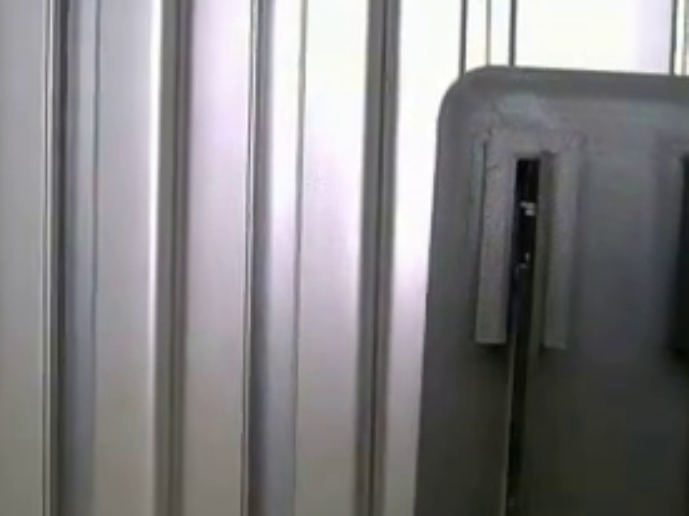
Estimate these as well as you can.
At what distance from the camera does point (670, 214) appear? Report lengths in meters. 0.174
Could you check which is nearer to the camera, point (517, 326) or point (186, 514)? point (517, 326)
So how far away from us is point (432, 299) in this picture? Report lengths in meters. 0.182
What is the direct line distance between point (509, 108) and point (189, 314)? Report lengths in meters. 0.072
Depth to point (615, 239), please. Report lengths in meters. 0.175
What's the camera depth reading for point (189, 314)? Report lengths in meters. 0.194
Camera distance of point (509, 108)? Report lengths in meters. 0.179
